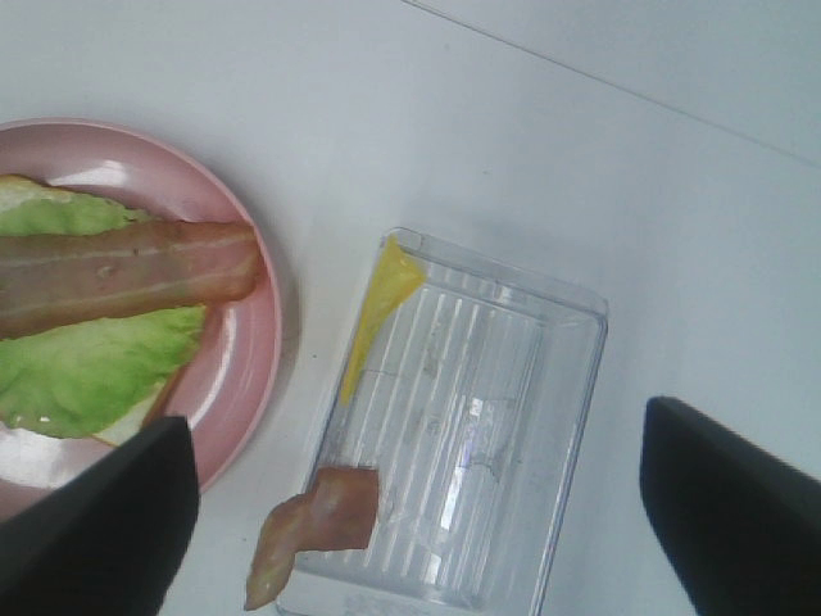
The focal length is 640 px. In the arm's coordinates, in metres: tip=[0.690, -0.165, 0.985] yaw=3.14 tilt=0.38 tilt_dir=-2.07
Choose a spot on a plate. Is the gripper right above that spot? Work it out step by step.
Plate: at (112, 161)
Spot straight below the gripper: (317, 324)
Gap right in the picture ~ -0.106 m
Gap up in the picture ~ 0.088 m
Picture right, in the arm's axes = (cos(yaw), sin(yaw)) = (cos(3.14), sin(3.14)) = (-1.000, 0.002)
Picture up, in the arm's axes = (-sin(yaw), cos(yaw)) = (-0.002, -1.000)
Move = gap right * picture right + gap up * picture up = -0.106 * (-1.000, 0.002) + 0.088 * (-0.002, -1.000) = (0.106, -0.088) m
Goal = tip + move = (0.690, -0.165) + (0.106, -0.088) = (0.796, -0.253) m
Distance to move = sqrt(0.106**2 + (-0.088)**2) = 0.138 m
Lined up (within 0.02 m)? 0.138 >= 0.02, so no
